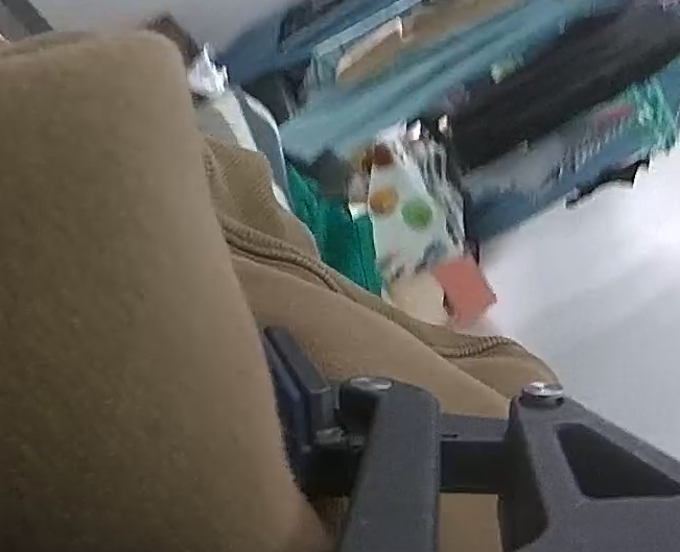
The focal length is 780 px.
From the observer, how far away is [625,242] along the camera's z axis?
2310mm

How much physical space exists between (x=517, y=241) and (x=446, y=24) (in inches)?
39.81

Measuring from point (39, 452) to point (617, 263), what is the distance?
2.380 m

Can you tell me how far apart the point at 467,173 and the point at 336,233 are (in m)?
1.250

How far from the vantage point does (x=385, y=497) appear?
0.081 metres

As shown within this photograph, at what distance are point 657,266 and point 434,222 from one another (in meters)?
0.811

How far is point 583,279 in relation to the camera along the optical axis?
2302 millimetres

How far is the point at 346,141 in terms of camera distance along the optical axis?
176.0 cm

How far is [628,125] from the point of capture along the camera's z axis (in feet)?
6.307

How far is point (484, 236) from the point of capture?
8.526ft

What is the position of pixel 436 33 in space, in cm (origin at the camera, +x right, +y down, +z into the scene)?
(22.5, -52.2, 167.1)

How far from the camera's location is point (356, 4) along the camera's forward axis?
1696 mm

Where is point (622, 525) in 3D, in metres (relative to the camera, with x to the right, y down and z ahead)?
(0.030, 0.026, 0.075)

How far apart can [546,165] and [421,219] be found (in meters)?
0.365

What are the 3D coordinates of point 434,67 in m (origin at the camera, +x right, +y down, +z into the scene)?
(0.223, -0.461, 1.728)

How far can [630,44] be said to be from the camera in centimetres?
181.2

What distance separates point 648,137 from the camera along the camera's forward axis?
6.513 feet
